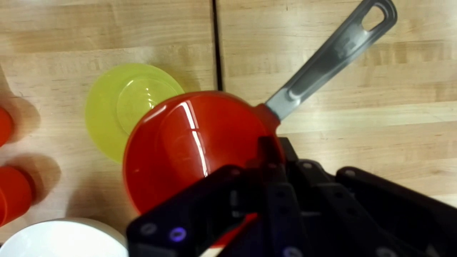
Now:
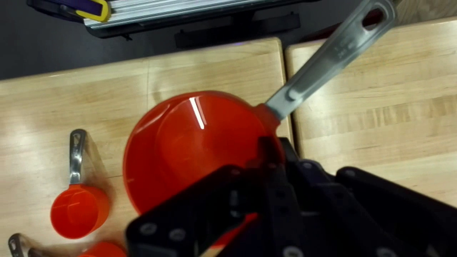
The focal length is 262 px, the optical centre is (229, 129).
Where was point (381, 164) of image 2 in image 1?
[307, 112]
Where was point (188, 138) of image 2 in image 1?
moved
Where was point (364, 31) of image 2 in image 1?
moved
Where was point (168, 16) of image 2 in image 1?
out of view
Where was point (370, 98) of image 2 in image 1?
[301, 38]
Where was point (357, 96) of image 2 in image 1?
[288, 34]
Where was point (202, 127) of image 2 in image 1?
moved
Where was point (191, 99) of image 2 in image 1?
moved
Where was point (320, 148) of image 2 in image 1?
[243, 88]
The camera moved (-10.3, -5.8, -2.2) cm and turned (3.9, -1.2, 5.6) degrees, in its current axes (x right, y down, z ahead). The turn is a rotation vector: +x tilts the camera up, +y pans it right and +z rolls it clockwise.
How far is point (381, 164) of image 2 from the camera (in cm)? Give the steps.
In image 1: (307, 112)
Lens distortion: small
With the camera's turn undone = (307, 112) rotated by (-3.9, 1.2, -5.6) degrees = (312, 122)
Disparity in x = 312 - 381 = -69 px
Pixels from centre = 312 - 229 = 83 px
Depth = (focal length * move right - pixels from centre * move ahead) / disparity = (262 * (-10.3) - 83 * (-2.2)) / (-69) = (-2698.6 - (-182.6)) / (-69) = -2516 / (-69) = 36.5 cm
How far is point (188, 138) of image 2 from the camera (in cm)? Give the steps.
In image 1: it moved, so can't triangulate
Estimated depth: about 17.9 cm
